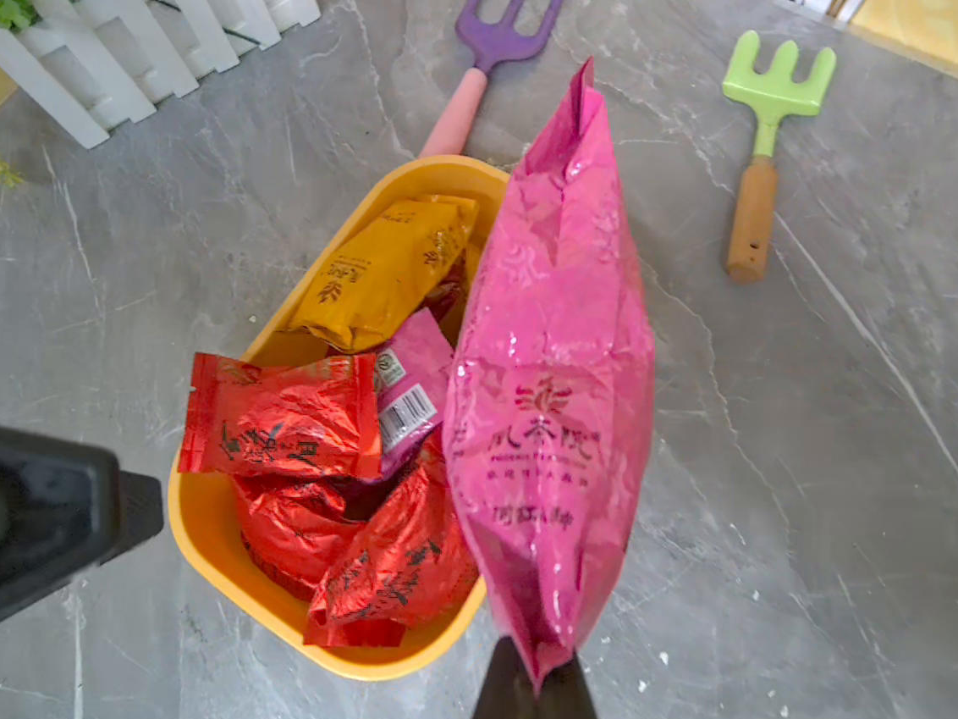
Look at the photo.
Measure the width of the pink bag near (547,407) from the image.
around 0.04 metres
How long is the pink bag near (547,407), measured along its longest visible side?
around 0.10 metres
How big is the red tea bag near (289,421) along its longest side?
around 0.09 metres
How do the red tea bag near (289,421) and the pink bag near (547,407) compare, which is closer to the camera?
the pink bag
